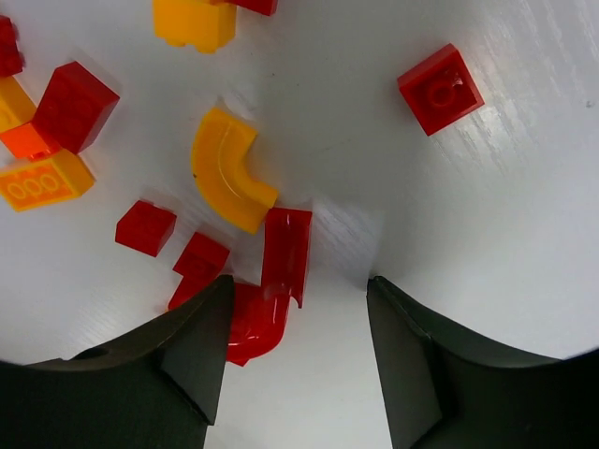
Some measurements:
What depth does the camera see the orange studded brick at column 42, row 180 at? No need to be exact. 13 centimetres
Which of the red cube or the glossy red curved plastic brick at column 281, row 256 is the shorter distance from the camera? the red cube
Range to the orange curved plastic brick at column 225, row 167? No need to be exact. 12 centimetres
